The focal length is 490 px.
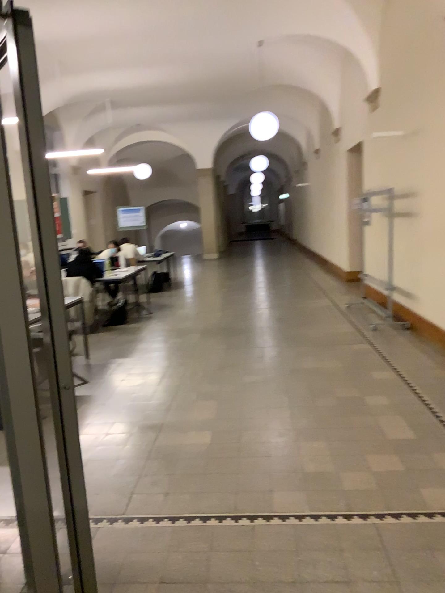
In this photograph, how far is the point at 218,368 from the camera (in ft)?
16.2

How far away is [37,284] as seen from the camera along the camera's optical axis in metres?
1.30

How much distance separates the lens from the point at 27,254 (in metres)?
1.32

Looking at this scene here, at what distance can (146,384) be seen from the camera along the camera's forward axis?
4.62 m

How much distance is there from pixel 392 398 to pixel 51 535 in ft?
10.6

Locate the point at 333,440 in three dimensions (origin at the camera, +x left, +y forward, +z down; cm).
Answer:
(-76, 333, 102)

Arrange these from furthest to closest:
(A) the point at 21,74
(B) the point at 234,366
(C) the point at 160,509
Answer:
(B) the point at 234,366 > (C) the point at 160,509 > (A) the point at 21,74

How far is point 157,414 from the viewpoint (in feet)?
12.8

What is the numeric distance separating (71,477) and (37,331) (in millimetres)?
500

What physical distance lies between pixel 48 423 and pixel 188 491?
66.5 inches

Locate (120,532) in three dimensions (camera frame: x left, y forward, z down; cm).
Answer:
(50, 245, 121)

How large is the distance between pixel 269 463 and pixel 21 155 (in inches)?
94.4

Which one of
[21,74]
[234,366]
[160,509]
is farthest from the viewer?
[234,366]

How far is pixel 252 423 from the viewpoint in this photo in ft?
12.0

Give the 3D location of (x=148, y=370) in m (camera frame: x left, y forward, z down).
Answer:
(0.74, 4.98, 0.82)

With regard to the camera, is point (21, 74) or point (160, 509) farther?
point (160, 509)

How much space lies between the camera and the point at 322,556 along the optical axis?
7.24 ft

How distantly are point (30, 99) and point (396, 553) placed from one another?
231cm

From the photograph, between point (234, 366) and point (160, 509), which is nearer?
point (160, 509)

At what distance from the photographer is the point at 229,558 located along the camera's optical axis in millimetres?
2246

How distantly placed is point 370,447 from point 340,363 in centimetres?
169

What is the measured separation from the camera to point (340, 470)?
116 inches
